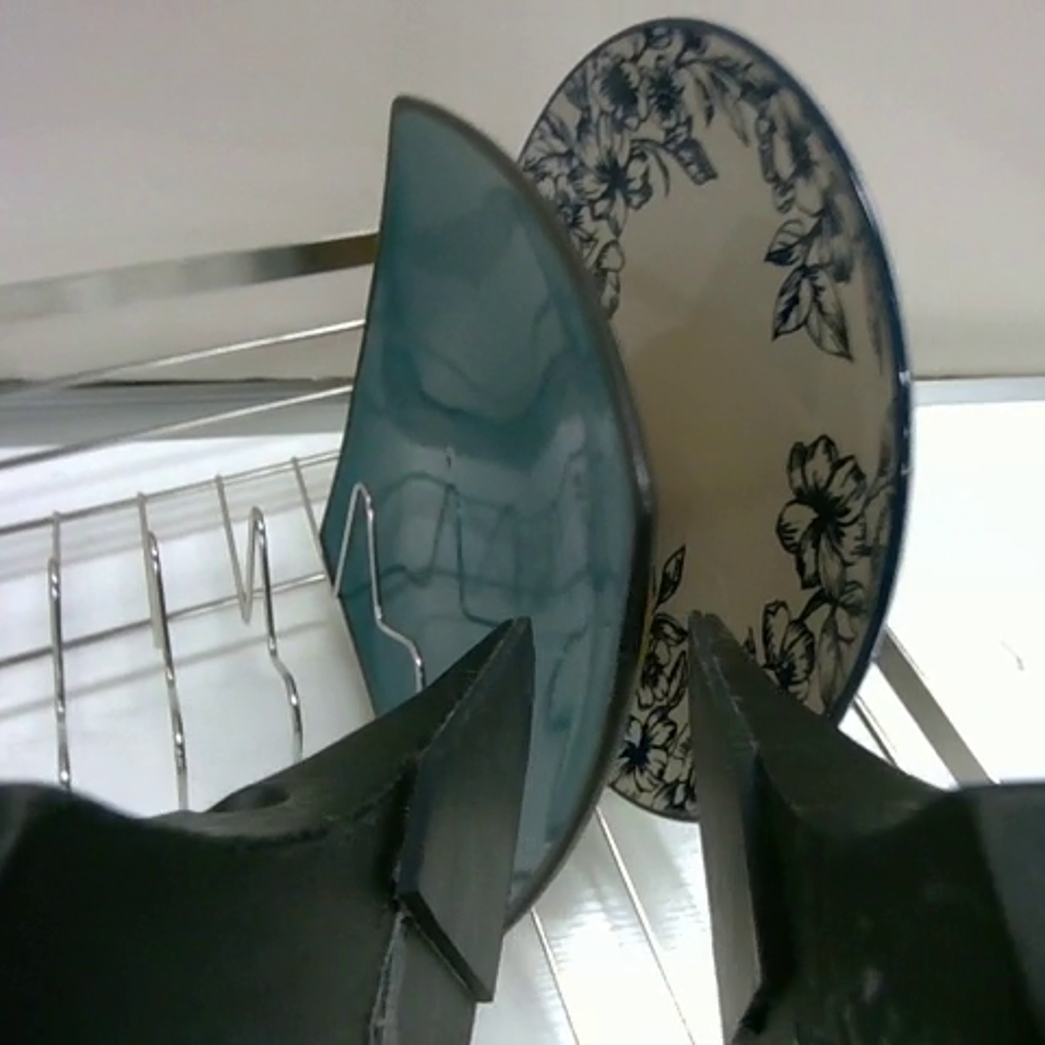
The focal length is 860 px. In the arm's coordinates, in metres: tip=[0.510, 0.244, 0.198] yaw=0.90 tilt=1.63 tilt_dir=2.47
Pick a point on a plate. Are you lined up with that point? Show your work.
Plate: at (706, 190)
Where the gripper would land if lowered vertically: (610, 640)
Error right in the picture ~ 0.023 m
Error up in the picture ~ 0.129 m
Picture right, in the arm's axes = (cos(yaw), sin(yaw)) = (cos(0.90), sin(0.90)) = (0.622, 0.783)
Picture up, in the arm's axes = (-sin(yaw), cos(yaw)) = (-0.783, 0.622)
Move = error right * picture right + error up * picture up = 0.023 * (0.622, 0.783) + 0.129 * (-0.783, 0.622) = (-0.087, 0.098) m
Target = tip + move = (0.510, 0.244) + (-0.087, 0.098) = (0.423, 0.342) m
Length of the move = sqrt((-0.087)**2 + 0.098**2) = 0.131 m
Lined up (within 0.02 m)? 0.131 >= 0.02, so no
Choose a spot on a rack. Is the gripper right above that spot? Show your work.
Rack: at (129, 652)
Where the gripper would land if lowered vertically: (610, 640)
Error right in the picture ~ -0.177 m
Error up in the picture ~ 0.099 m
Picture right, in the arm's axes = (cos(yaw), sin(yaw)) = (cos(0.90), sin(0.90)) = (0.622, 0.783)
Picture up, in the arm's axes = (-sin(yaw), cos(yaw)) = (-0.783, 0.622)
Move = error right * picture right + error up * picture up = -0.177 * (0.622, 0.783) + 0.099 * (-0.783, 0.622) = (-0.188, -0.077) m
Target = tip + move = (0.510, 0.244) + (-0.188, -0.077) = (0.322, 0.167) m
Length of the move = sqrt((-0.188)**2 + (-0.077)**2) = 0.203 m
Lined up (within 0.02 m)? 0.203 >= 0.02, so no
